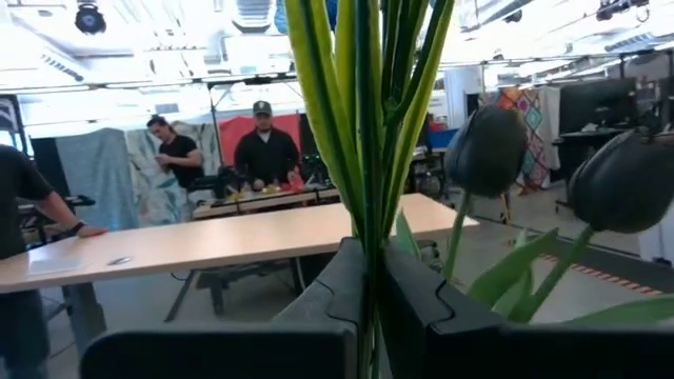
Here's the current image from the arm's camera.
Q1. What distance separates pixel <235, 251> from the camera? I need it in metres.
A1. Roughly 1.313 m

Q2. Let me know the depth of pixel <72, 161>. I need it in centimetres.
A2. Roughly 419.4 cm

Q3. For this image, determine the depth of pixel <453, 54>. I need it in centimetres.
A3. Roughly 495.6 cm

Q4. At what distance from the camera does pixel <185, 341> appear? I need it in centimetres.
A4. Roughly 3.5 cm

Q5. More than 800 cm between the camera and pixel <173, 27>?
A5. No

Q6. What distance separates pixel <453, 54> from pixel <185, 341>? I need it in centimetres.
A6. Roughly 558.3 cm

